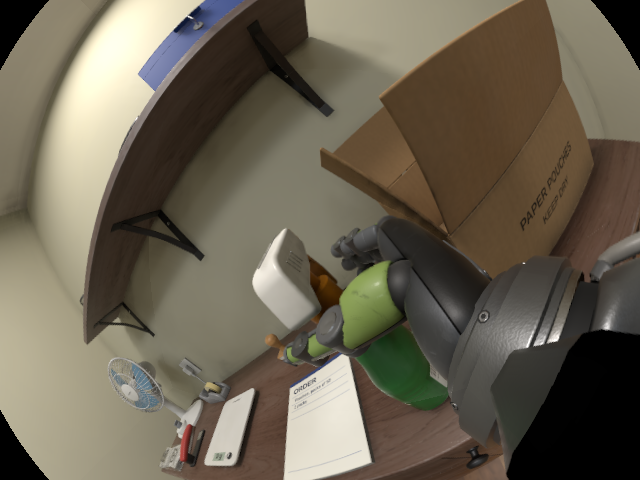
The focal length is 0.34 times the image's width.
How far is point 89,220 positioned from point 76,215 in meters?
0.13

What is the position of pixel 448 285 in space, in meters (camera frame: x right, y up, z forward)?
(0.042, -0.015, 0.061)

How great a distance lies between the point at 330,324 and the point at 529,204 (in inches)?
8.37

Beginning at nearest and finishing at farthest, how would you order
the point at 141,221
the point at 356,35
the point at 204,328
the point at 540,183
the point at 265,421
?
the point at 540,183, the point at 265,421, the point at 356,35, the point at 141,221, the point at 204,328

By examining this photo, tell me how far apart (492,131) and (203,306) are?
0.72m

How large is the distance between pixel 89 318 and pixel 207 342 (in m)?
0.43

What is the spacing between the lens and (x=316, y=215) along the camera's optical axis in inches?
19.47

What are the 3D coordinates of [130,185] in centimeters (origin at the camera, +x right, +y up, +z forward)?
(-36.9, 10.6, 30.3)

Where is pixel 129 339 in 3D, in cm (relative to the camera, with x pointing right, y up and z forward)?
(-87.3, -45.6, 65.4)

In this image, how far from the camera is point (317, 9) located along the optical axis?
335 mm

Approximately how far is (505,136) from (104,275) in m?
0.79

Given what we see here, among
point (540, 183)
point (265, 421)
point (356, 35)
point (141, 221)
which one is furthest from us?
point (141, 221)

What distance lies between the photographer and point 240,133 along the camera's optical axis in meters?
0.44

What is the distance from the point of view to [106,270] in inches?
14.85

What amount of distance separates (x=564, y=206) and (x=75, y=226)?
4.519ft

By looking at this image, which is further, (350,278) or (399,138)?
(350,278)

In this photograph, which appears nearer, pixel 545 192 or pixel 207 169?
pixel 545 192

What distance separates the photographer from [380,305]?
0.08 m

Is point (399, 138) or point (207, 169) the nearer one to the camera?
point (399, 138)

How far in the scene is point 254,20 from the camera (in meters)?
0.21

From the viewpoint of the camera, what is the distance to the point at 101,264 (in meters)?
0.34

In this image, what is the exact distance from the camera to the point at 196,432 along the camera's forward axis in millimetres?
454

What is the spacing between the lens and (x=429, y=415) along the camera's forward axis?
0.503ft
